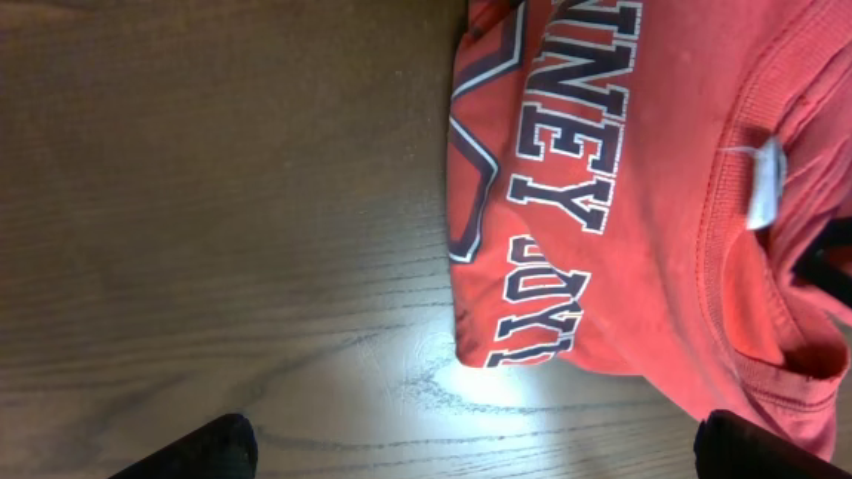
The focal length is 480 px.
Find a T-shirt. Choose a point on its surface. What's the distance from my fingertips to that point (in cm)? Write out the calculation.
Where the fingertips would meet: at (472, 438), depth: about 9.5 cm
T-shirt: at (617, 276), depth: about 19.8 cm
Forward = object depth - fingertip depth = 19.8 - 9.5 = 10.3 cm
Right of the fingertips: about 5.8 cm
Down from the fingertips: about -3.0 cm
Straight-line distance = sqrt(forward^2 + right^2 + down^2) = sqrt(10.3^2 + 5.8^2 + (-3.0)^2) = 12.2 cm
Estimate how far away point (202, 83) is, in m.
0.227
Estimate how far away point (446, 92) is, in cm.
23.6
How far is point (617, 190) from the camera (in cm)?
18.4
